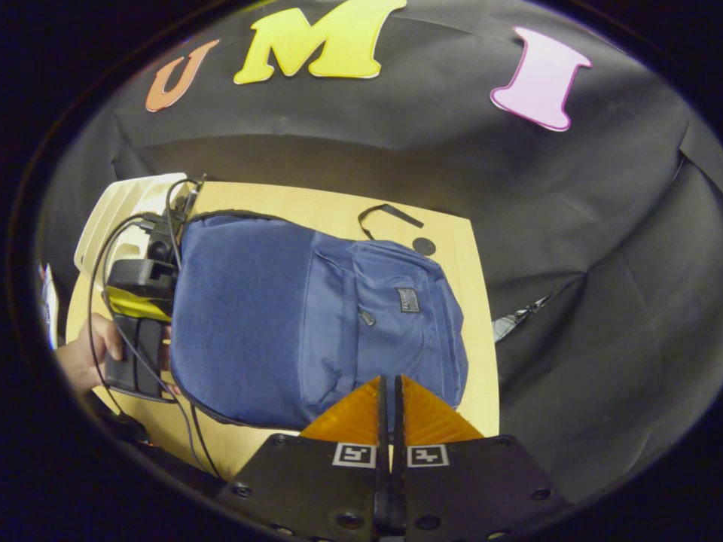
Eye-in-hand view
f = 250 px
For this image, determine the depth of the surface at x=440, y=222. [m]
Looks like 0.616 m.
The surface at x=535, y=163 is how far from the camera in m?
The surface at x=535, y=163 sits about 0.391 m away.
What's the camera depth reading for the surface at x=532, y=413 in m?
Approximately 0.594 m.
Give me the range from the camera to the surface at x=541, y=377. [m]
Looks like 0.631 m.
